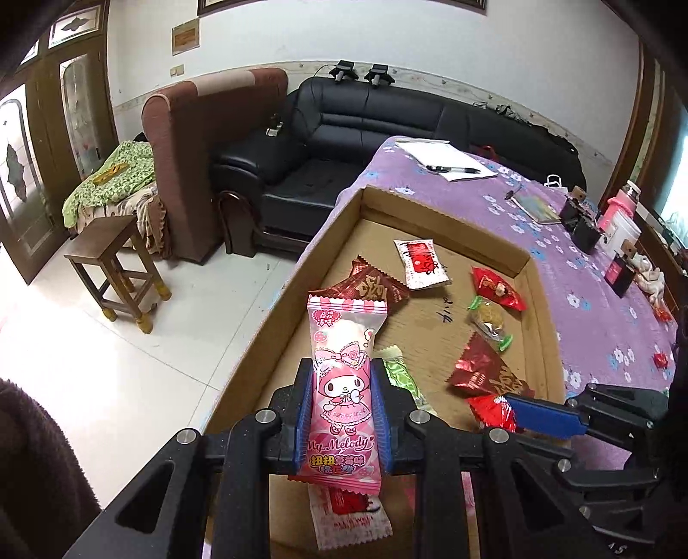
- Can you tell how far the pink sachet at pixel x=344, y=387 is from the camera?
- That's 10.5 centimeters.
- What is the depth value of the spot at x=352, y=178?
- 117.0 centimeters, roughly.
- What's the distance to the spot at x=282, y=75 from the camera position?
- That's 118.1 centimeters.
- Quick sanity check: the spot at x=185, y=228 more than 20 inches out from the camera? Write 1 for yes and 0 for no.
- 1
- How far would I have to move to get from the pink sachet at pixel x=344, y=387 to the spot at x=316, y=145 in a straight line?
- Around 144.2 centimeters.
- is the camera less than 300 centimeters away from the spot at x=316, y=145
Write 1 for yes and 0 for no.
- 1
